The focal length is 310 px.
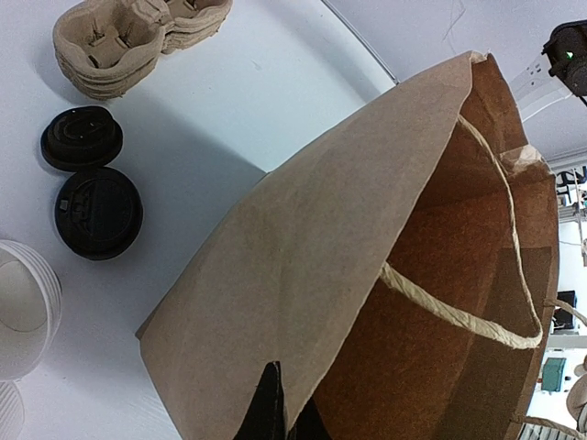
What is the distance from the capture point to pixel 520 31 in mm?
412

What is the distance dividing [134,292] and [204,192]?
14.1 cm

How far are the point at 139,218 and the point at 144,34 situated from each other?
196 millimetres

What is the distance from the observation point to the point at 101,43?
26.8 centimetres

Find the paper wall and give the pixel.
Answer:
[303, 275]

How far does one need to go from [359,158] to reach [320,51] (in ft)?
1.588

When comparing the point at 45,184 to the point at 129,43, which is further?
the point at 129,43

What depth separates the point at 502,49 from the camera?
469 mm

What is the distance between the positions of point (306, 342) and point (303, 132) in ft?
1.327

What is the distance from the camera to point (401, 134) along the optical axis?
0.331ft

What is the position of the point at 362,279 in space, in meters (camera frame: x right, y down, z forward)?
(0.021, 0.017, 0.079)

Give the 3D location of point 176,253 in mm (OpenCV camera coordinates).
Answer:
(-120, 43, 330)

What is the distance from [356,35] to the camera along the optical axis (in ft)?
1.948

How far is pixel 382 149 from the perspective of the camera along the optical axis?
0.102 meters

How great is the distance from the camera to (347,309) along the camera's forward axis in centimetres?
7.7

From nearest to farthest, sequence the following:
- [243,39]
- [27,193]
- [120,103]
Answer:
[27,193] → [120,103] → [243,39]

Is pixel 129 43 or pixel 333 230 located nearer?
pixel 333 230

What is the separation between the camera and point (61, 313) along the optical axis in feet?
0.823
